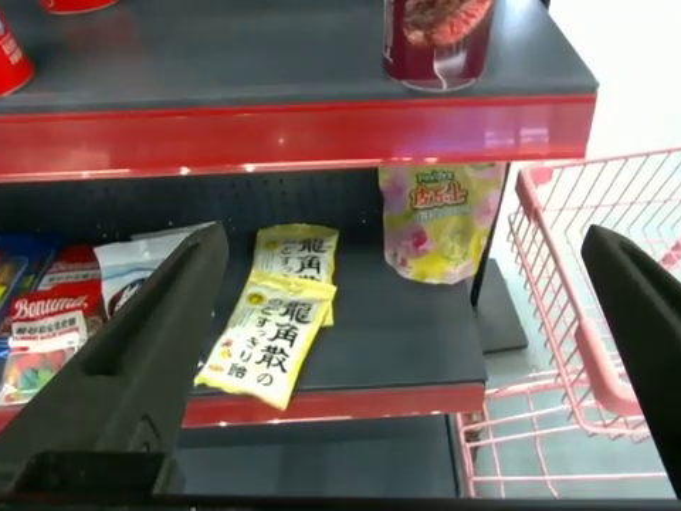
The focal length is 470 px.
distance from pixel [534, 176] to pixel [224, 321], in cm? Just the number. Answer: 45.5
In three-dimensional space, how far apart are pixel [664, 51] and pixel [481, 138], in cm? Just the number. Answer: 285.2
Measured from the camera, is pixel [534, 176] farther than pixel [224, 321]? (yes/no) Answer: No.
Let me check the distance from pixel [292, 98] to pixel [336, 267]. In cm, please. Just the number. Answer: 46.5
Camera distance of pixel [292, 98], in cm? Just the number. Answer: 28.4
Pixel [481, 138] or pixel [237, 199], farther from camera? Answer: pixel [237, 199]
